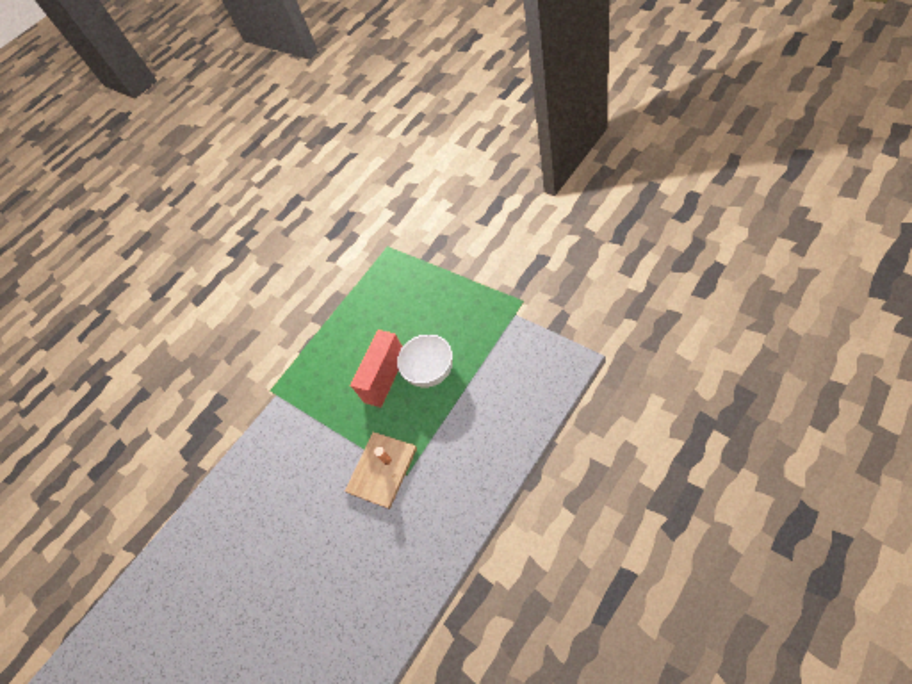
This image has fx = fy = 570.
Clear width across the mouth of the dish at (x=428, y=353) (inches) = 4
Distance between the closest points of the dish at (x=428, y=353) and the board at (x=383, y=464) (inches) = 4
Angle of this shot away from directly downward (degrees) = 34
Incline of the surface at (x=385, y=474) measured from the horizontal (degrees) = 0
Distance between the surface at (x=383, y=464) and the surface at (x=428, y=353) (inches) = 9
